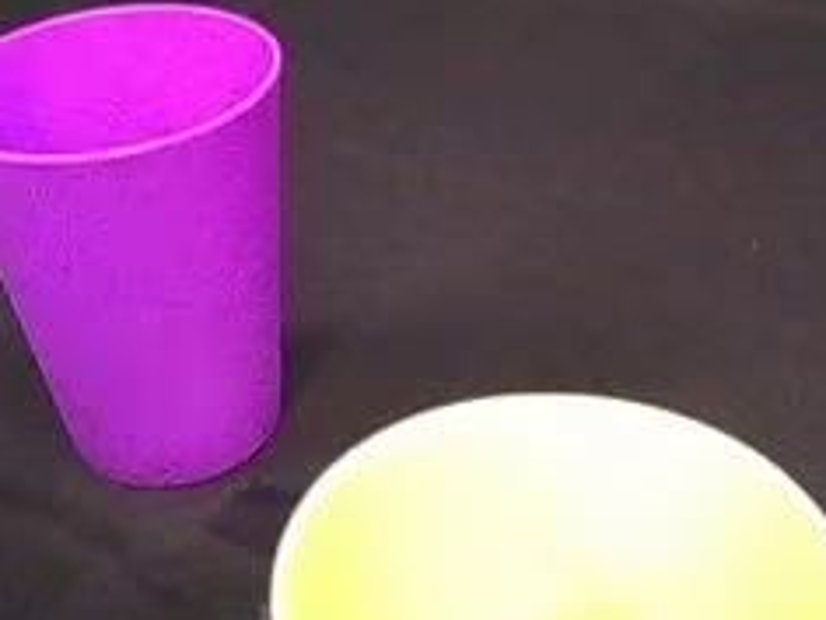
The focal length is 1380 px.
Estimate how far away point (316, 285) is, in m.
0.34
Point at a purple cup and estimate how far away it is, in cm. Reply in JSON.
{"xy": [152, 320], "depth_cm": 24.7}
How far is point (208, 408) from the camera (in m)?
0.27
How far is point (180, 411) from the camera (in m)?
0.26
